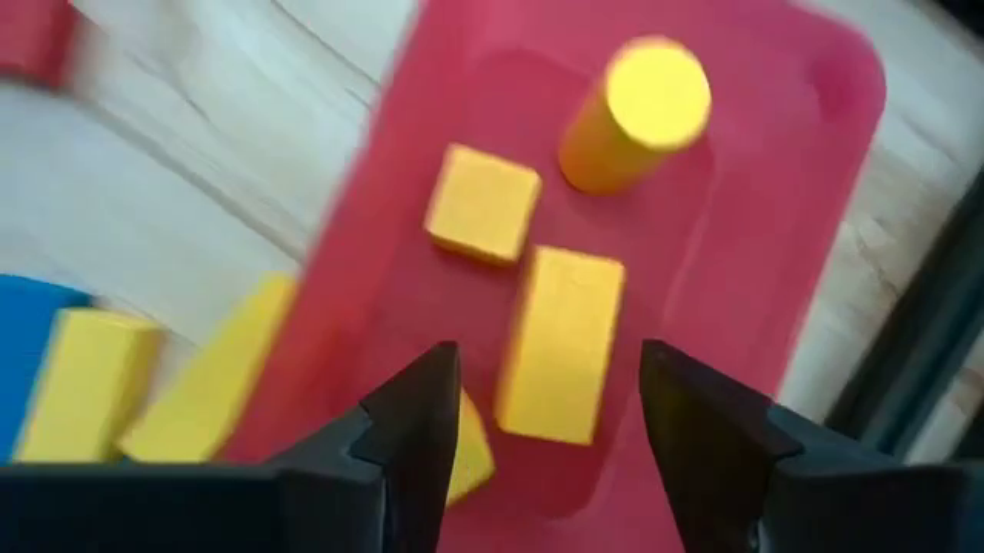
Prompt: If your eyes travel up the frame, which of the blue block at pixel (33, 298) or the red block at pixel (42, 37) is the final one they meet?
Response: the red block

Prompt: To switch this shot from landscape to portrait, suppose you rotate it a quarter turn to the right, clockwise. Would the yellow block at pixel (551, 384) then sit below or above the blue block at pixel (33, 298)?
Response: below

Prompt: Taking x as the pixel column, increasing rightward, which object would argmax over x return: the red block at pixel (42, 37) or the yellow block at pixel (551, 384)?
Response: the yellow block

